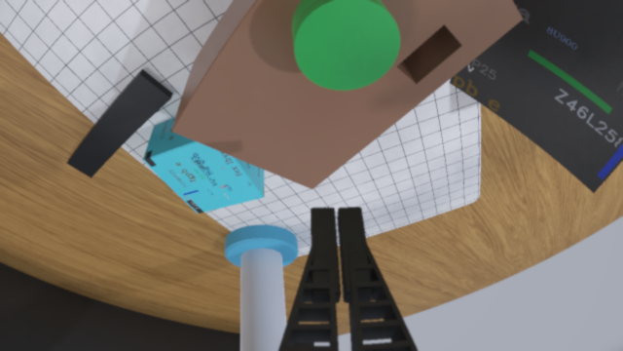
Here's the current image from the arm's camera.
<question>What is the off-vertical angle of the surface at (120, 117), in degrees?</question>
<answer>90°</answer>
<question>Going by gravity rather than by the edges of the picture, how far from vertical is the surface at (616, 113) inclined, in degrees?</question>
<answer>35°</answer>
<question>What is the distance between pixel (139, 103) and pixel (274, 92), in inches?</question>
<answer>5 inches</answer>
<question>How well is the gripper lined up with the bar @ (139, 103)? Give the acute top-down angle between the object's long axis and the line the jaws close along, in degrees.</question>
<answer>34°</answer>
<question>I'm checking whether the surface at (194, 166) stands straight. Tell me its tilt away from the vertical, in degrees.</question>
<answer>90°</answer>
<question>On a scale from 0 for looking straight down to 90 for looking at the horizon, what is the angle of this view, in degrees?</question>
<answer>52°</answer>
